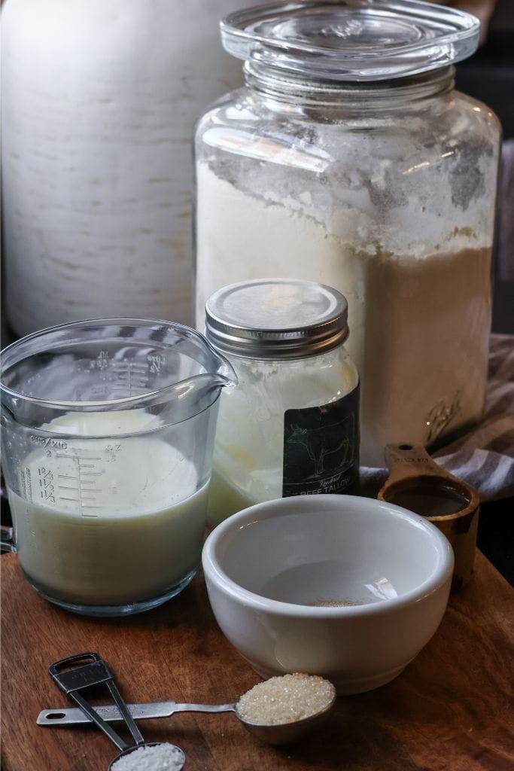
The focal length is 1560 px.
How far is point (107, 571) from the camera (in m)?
0.823
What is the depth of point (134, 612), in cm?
84.5
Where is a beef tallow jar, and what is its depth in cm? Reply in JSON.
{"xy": [282, 394], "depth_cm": 85.6}
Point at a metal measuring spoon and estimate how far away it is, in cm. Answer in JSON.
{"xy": [173, 707], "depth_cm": 76.9}
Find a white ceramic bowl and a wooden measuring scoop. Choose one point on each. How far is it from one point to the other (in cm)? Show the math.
White ceramic bowl: at (327, 569), depth ≈ 83.4 cm
Wooden measuring scoop: at (435, 501), depth ≈ 88.8 cm
Difference in the image plane ≈ 7.1 cm
Depth difference = 88.8 − 83.4 = 5.4 cm
Straight-line distance = √(difference in the image plane² + depth difference²) = √(7.1² + 5.4²) = 8.9 cm
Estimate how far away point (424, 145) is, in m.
0.931
